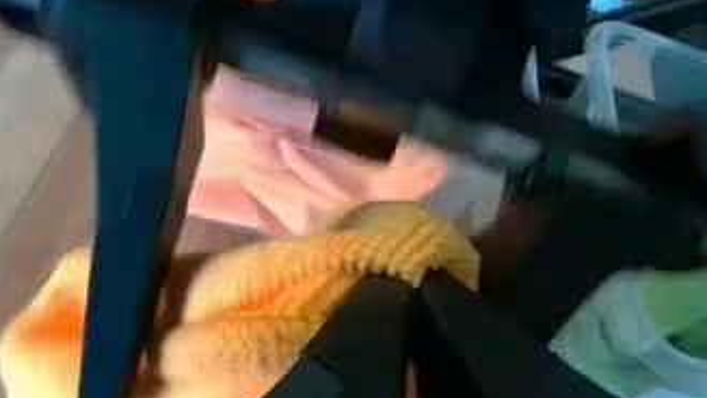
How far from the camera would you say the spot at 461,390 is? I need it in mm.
Depth: 75 millimetres.
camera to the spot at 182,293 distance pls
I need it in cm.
Estimated at 13.2 centimetres.
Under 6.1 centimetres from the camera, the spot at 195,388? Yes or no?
no
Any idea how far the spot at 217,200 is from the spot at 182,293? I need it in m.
It comes to 0.315 metres.
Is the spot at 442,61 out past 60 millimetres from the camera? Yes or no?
yes
